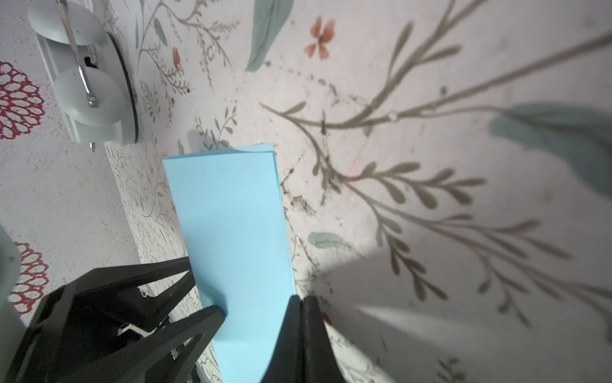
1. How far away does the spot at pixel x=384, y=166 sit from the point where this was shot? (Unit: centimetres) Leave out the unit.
6.0
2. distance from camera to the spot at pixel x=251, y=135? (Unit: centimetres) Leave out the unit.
10.0
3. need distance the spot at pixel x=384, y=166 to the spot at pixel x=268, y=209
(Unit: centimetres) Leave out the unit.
5.8
